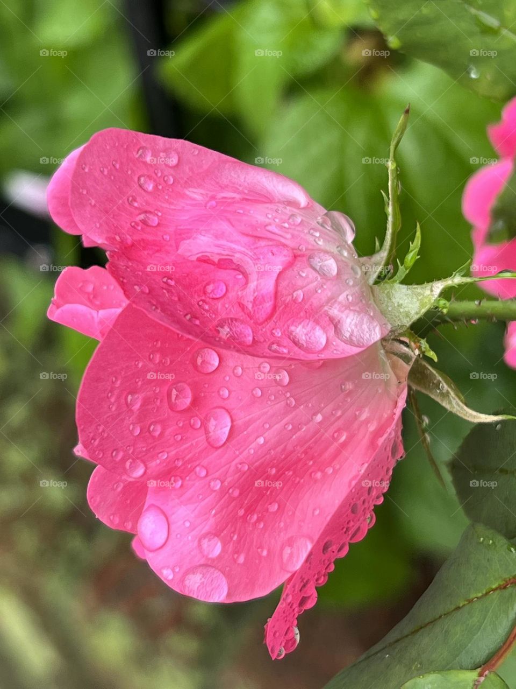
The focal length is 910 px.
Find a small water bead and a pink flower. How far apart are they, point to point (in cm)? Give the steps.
Small water bead: at (152, 528), depth ~ 11.4 cm
Pink flower: at (226, 369), depth ~ 11.2 cm
Difference across the image ~ 2.2 cm
Depth difference = 11.4 - 11.2 = 0.2 cm
Total distance = sqrt(difference across the image**2 + depth difference**2) = sqrt(2.2**2 + 0.2**2) = 2.2 cm
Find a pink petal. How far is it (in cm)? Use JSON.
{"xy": [231, 448], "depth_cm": 11.2}
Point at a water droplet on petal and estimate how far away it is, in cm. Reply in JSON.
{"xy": [356, 327], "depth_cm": 11.2}
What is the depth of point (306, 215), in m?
0.12
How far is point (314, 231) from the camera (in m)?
0.12
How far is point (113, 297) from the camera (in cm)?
11.9
